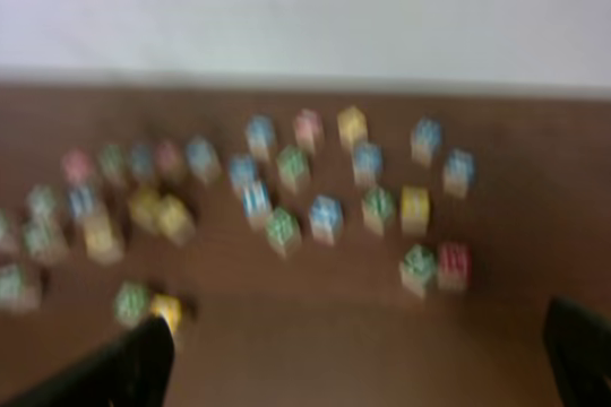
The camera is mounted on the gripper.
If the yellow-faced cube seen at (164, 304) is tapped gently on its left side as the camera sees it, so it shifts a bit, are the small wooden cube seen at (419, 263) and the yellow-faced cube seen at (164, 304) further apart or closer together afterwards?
Closer together.
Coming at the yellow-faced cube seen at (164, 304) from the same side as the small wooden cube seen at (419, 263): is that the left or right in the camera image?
Right.
